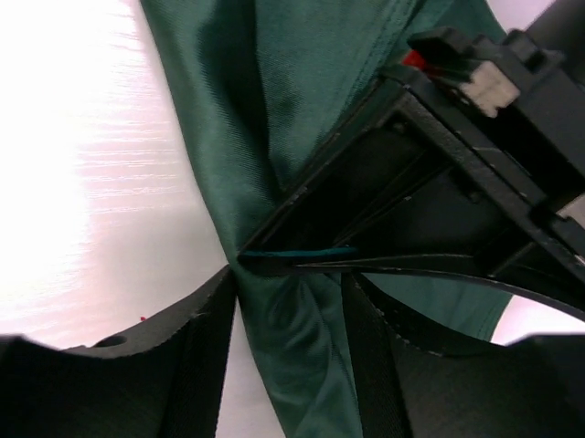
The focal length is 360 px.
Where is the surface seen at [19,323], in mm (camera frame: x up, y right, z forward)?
(-36, -95, 124)

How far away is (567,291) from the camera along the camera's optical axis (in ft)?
0.350

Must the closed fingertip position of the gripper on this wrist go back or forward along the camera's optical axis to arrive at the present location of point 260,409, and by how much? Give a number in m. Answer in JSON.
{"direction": "forward", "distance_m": 0.024}

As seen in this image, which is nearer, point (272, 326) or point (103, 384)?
point (103, 384)

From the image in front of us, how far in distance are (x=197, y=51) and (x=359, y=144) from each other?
2.60 inches

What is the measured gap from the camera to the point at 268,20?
13.4 centimetres

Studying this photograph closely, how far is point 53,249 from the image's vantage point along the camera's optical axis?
12.3 cm

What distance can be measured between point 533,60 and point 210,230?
116mm

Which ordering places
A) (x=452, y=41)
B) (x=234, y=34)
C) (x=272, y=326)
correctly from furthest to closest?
(x=272, y=326) → (x=234, y=34) → (x=452, y=41)

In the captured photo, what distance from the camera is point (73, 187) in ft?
0.400

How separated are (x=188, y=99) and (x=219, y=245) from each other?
0.191ft

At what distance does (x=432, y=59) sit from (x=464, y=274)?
6.3 centimetres

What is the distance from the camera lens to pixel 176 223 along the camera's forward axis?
0.139 metres

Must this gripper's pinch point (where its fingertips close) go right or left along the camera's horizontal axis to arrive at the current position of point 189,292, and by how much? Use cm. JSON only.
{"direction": "left", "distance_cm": 4.0}

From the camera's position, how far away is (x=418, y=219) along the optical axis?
10.8cm

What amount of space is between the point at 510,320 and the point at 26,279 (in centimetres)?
27.7

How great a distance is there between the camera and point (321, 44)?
0.475ft

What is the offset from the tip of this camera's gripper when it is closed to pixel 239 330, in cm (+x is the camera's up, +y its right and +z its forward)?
(-2.9, -2.1, 1.0)

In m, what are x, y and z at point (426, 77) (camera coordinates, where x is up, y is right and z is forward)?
(0.032, 0.031, 0.080)

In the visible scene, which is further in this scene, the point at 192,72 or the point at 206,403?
the point at 192,72

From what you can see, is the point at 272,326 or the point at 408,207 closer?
the point at 408,207

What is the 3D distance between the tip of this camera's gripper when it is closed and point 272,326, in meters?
0.027

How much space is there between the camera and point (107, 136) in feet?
0.403

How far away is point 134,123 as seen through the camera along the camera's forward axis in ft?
0.412

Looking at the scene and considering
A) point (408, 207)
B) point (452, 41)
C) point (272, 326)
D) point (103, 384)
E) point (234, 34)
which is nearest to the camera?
point (103, 384)

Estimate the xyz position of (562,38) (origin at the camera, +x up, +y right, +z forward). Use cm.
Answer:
(4.5, 6.7, 8.8)

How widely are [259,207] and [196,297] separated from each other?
1.79 inches
